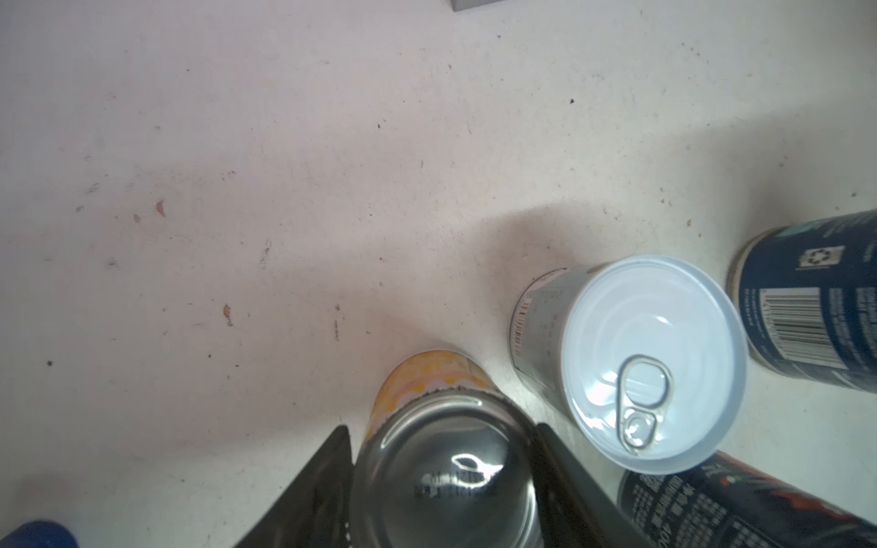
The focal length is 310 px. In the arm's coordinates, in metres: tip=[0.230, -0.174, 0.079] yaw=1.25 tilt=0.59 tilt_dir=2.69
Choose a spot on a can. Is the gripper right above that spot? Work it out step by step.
Can: pixel (802, 276)
Spot straight below the gripper: (439, 446)
Error right in the image ≈ 0.183 m
Error up in the image ≈ 0.054 m
Image right, in the arm's axes = (cos(yaw), sin(yaw)) = (cos(1.25), sin(1.25)) = (0.315, 0.949)
Image up, in the arm's axes = (-sin(yaw), cos(yaw)) = (-0.949, 0.315)
Move = error right × image right + error up × image up = 0.183 × (0.315, 0.949) + 0.054 × (-0.949, 0.315) = (0.006, 0.191) m
New position = tip + move = (0.230, -0.174) + (0.006, 0.191) = (0.236, 0.017) m
Length of the move = √(0.006² + 0.191²) = 0.191 m
Lined up (within 0.02 m)? 0.191 ≥ 0.02, so no
